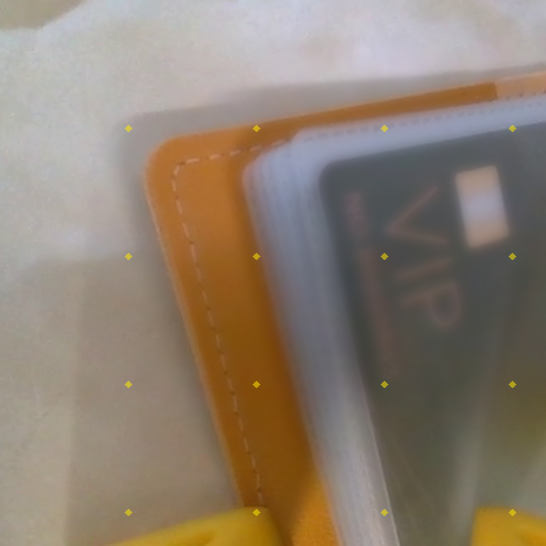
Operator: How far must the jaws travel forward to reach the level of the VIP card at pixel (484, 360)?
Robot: 0.013 metres from the fingertips.
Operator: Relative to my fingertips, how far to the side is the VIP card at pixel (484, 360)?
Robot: About 0.018 metres right, I think.
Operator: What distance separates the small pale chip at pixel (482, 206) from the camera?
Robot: That's 0.095 metres.
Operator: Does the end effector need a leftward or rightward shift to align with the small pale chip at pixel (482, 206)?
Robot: Right, no doubt.
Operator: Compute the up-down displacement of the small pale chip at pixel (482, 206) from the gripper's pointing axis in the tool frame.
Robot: It's 0.043 metres up.
